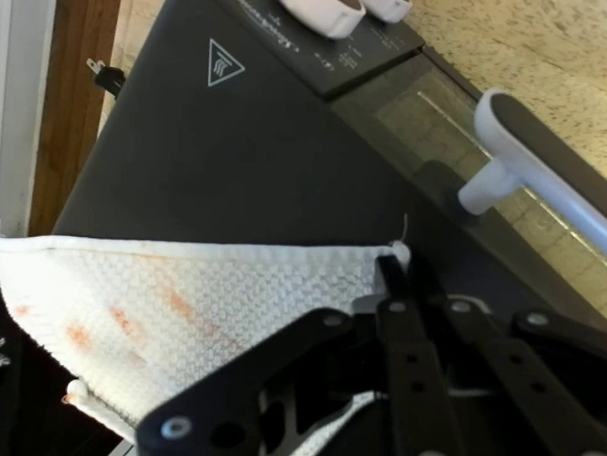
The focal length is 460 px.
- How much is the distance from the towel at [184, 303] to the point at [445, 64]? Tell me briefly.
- Around 23.6 cm, point to point.
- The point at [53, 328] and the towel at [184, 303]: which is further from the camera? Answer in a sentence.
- That's the point at [53, 328].
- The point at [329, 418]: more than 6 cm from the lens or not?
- yep
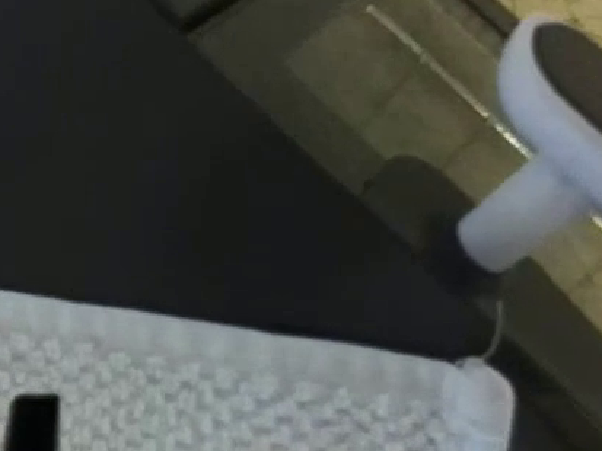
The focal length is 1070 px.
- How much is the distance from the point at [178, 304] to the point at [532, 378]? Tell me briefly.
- Around 6.2 cm, point to point.
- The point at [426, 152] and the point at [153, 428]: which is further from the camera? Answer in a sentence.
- That's the point at [426, 152].
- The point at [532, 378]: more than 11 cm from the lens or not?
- yep
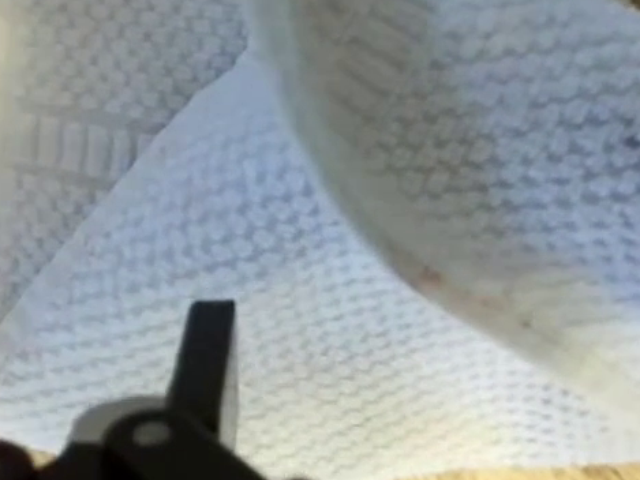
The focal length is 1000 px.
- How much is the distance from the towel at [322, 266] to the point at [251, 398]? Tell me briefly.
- Around 3.5 cm, point to point.
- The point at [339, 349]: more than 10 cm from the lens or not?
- yep
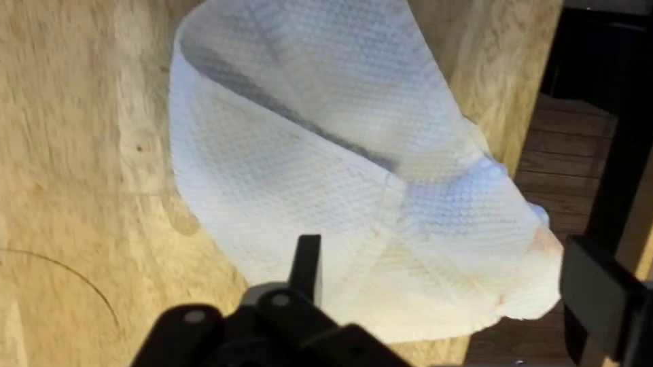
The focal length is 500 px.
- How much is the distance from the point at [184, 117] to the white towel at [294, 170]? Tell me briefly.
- Around 6.2 cm, point to point.
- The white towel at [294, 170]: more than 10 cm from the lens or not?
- yep
